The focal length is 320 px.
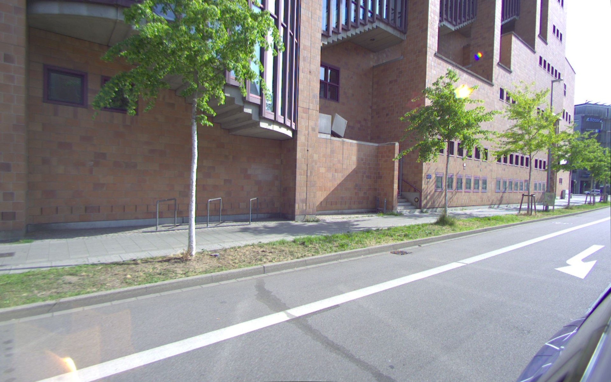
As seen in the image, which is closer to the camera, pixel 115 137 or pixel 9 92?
pixel 9 92

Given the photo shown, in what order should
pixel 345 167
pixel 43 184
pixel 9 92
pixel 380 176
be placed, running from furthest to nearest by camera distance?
pixel 380 176, pixel 345 167, pixel 43 184, pixel 9 92

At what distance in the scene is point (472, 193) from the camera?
2014 cm

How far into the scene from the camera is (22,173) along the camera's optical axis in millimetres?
6818

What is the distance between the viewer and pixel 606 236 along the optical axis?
10388 mm

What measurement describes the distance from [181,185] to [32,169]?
3.58 metres

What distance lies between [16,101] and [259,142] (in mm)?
6628

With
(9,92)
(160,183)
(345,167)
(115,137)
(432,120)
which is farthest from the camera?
(345,167)

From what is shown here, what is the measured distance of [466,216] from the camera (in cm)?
1486

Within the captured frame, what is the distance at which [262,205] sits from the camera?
11739mm

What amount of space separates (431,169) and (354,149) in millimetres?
5180

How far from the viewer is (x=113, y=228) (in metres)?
8.56

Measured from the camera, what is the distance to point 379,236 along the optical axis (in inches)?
357

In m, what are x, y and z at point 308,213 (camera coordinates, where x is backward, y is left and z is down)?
(-11.81, -0.27, 0.93)

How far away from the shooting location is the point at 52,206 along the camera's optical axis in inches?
314

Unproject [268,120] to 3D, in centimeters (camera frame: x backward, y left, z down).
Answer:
(-948, 100, -193)

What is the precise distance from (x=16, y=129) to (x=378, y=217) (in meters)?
11.6

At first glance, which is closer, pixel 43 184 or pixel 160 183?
pixel 43 184

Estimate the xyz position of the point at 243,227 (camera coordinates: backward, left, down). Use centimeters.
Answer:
(-957, 176, 117)

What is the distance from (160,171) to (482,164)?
19880 mm

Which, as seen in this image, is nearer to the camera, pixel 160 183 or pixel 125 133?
pixel 125 133

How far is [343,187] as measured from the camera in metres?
14.3

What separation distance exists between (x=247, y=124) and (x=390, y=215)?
781cm
